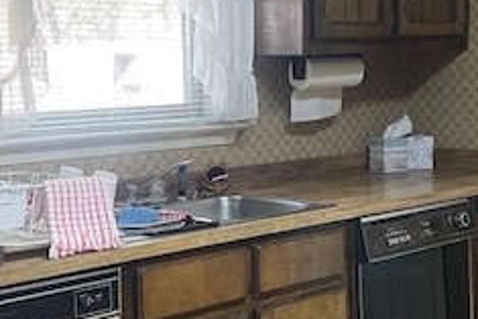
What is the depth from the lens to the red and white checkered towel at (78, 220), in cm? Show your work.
Opposite edges: (83, 175), (83, 254)
Real size parallel to the image plane ≈ 19.5 cm
Size in pixels = 254 - 175 = 79 px
Focal length ≈ 980 px
Depth = focal length * real size / size in pixels = 980 * 19.5 / 79 = 241.9 cm
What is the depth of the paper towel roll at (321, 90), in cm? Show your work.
Opposite edges: (288, 78), (364, 78)
Real size parallel to the image plane ≈ 28.6 cm
Size in pixels = 364 - 288 = 76 px
Depth = focal length * real size / size in pixels = 980 * 28.6 / 76 = 368.8 cm
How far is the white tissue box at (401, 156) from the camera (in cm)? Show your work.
Opposite edges: (368, 158), (434, 151)
Real size parallel to the image plane ≈ 26.8 cm
Size in pixels = sqrt((434 - 368)^2 + (158 - 151)^2) = 66 px
Depth = focal length * real size / size in pixels = 980 * 26.8 / 66 = 397.9 cm
